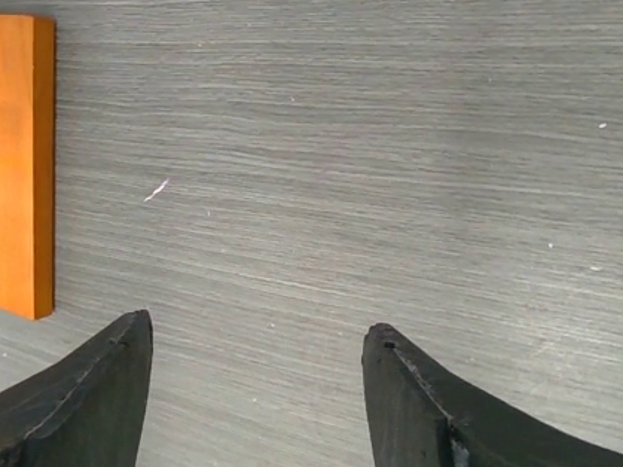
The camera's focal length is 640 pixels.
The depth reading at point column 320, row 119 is 13.8 inches.
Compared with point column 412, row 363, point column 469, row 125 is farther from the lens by 8.1 inches.
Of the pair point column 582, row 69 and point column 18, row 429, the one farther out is point column 582, row 69.
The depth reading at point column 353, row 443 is 14.7 inches.
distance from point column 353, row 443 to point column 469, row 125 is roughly 7.5 inches
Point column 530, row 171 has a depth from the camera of 12.2 inches.
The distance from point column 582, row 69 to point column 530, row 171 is 1.9 inches.
